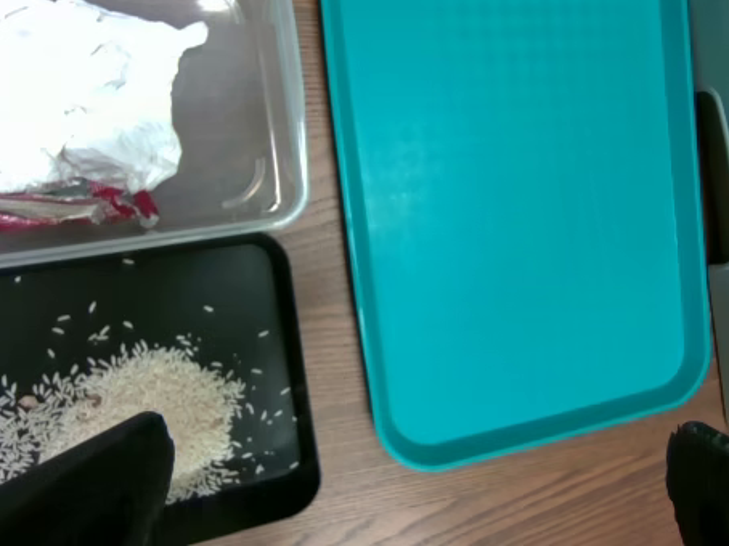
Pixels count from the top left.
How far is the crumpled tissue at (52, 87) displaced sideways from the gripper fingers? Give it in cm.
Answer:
Left 20.2 centimetres.
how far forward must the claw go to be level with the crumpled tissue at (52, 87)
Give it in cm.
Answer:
22.3 centimetres.
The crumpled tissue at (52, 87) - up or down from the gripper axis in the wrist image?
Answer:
Up.
